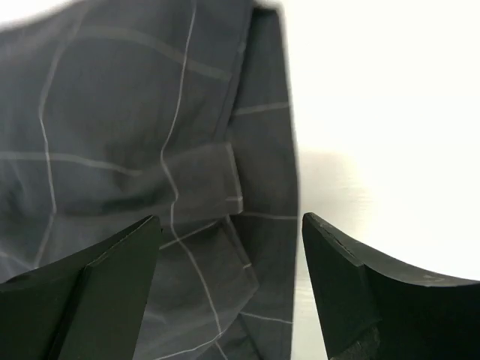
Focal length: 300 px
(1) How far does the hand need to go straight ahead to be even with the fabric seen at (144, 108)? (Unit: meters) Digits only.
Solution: 0.09
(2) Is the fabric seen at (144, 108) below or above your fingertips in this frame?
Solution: above
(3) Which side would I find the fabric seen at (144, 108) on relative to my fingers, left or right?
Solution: left
